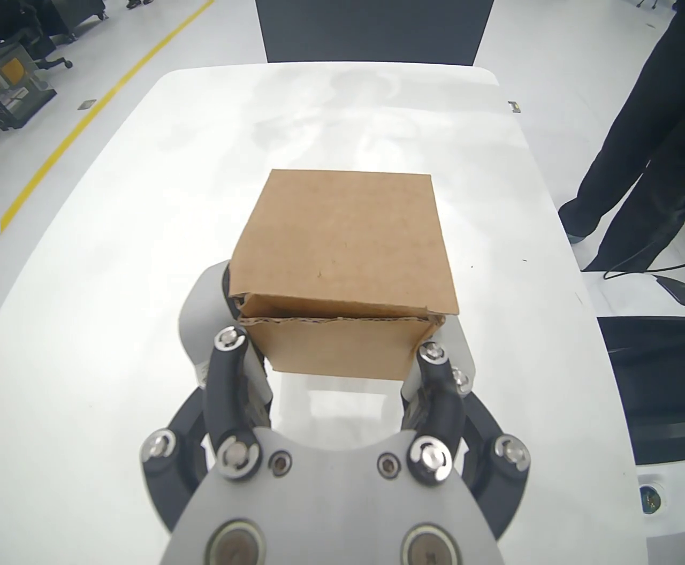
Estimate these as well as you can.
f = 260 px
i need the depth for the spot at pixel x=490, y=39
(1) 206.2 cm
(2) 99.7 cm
1
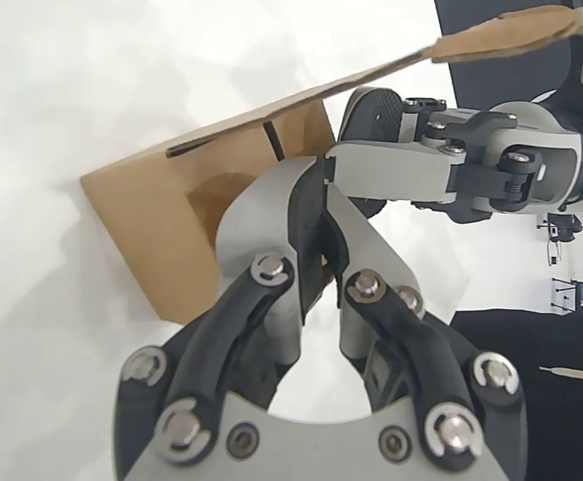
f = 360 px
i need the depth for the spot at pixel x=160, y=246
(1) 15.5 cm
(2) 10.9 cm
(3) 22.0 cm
1
